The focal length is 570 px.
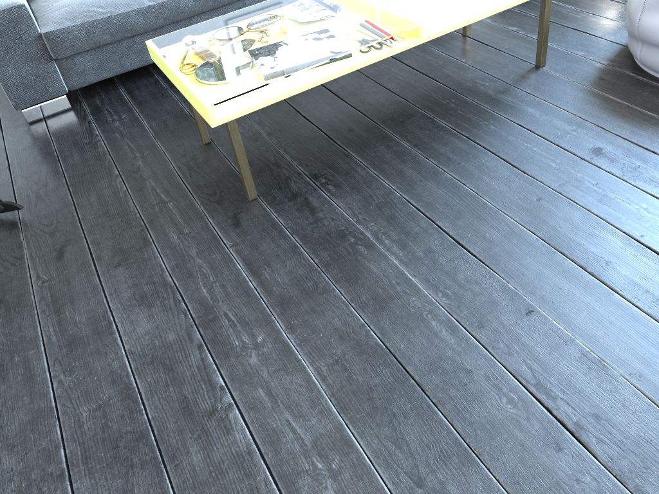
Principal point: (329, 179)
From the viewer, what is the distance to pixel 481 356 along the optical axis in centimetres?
123

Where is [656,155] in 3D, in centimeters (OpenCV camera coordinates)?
(97, -7, 168)

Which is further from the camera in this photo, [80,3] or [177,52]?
[177,52]

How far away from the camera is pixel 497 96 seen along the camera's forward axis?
2.07 metres

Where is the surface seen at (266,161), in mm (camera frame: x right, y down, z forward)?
(-218, -63, 1949)

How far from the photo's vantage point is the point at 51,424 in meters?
1.25

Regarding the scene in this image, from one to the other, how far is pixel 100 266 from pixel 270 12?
10267 mm

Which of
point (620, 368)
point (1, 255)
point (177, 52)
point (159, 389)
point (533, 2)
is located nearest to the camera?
point (620, 368)

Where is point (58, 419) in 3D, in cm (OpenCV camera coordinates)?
(-61, 54, 127)

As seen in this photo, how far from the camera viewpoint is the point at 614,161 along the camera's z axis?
1.69 metres

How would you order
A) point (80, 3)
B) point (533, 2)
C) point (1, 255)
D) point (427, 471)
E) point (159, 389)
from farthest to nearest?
point (533, 2)
point (80, 3)
point (1, 255)
point (159, 389)
point (427, 471)

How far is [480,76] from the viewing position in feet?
7.24

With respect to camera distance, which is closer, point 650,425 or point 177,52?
point 650,425

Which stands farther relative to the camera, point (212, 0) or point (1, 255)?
point (212, 0)

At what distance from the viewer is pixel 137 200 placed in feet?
6.15

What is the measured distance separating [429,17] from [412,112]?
29.5 ft

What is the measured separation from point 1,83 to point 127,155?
2.20ft

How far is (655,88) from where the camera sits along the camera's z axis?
6.48 ft

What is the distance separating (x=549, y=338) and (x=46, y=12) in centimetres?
232

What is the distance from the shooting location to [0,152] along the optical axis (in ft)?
7.46

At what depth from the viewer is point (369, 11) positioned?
10.9 m

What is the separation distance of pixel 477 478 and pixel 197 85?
34.7 ft

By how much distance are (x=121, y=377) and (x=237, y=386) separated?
11.4 inches
